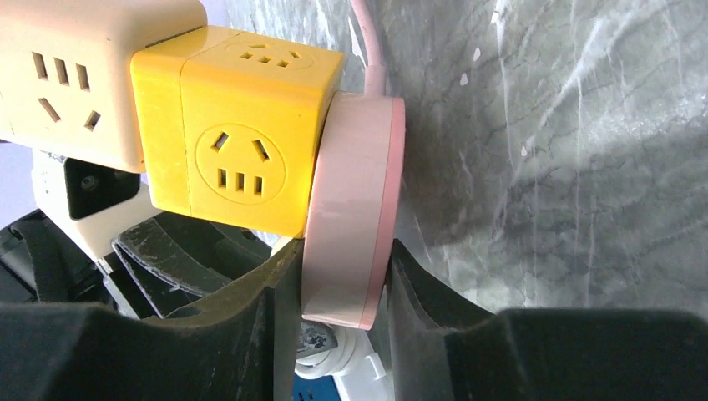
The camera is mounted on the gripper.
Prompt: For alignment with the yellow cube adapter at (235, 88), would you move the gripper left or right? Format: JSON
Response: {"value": "left"}

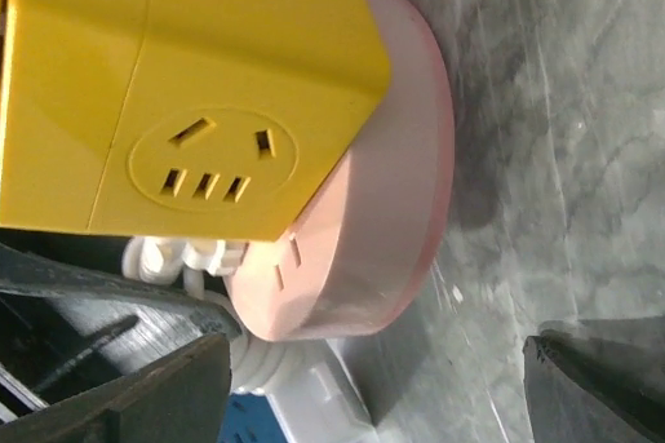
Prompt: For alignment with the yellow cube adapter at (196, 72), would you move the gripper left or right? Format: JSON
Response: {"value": "left"}

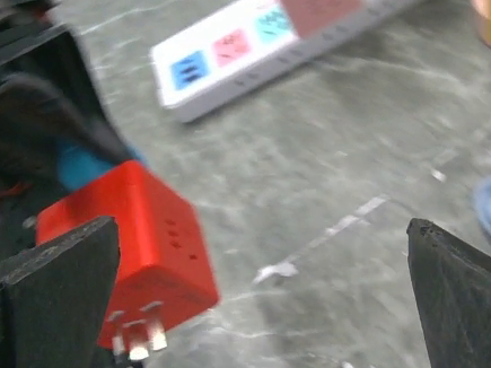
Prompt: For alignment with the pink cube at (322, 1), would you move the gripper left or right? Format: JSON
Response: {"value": "right"}

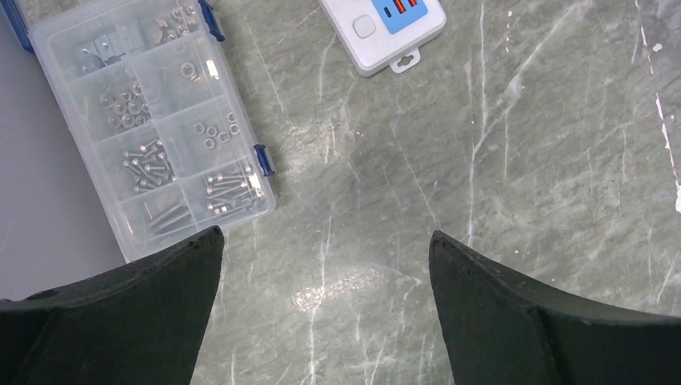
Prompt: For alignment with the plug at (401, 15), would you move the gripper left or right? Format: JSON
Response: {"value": "right"}

